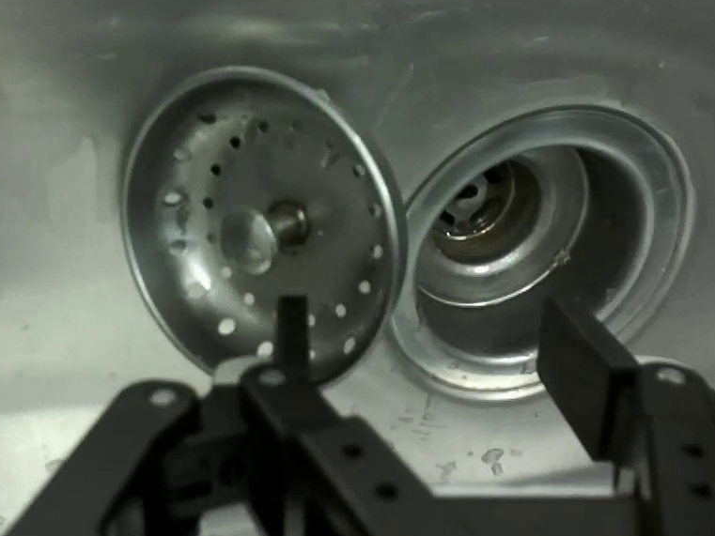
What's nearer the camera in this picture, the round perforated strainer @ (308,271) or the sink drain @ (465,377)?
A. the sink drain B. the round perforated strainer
B

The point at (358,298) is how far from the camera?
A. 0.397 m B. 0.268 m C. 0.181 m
C

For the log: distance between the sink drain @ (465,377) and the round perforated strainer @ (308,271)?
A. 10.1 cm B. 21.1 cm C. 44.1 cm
A

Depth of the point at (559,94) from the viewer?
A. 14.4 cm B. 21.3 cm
B

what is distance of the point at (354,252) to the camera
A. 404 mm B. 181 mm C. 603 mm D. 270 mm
B

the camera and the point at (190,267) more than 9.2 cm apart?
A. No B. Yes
B

